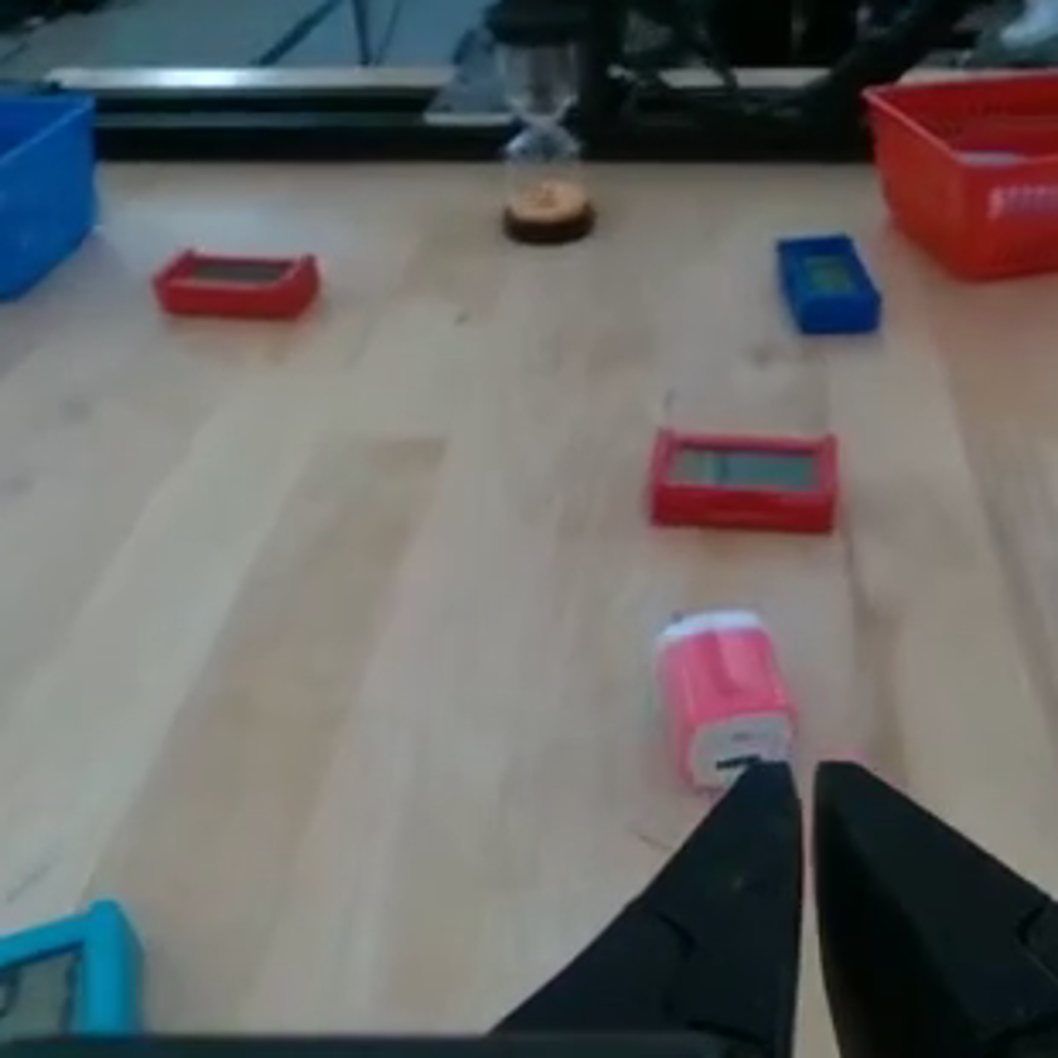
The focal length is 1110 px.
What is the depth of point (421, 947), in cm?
24.6
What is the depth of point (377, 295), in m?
0.492
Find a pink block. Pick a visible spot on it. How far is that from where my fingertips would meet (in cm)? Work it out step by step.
Where the fingertips would meet: at (793, 799), depth ≈ 11.0 cm
Pink block: at (725, 701), depth ≈ 26.5 cm
Forward = object depth − fingertip depth = 26.5 − 11.0 = 15.5 cm
Right of the fingertips ≈ -0.2 cm
Down from the fingertips ≈ 0.4 cm
Straight-line distance = √(forward² + right² + down²) = √(15.5² + (-0.2)² + 0.4²) = 15.5 cm
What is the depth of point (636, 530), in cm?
36.1
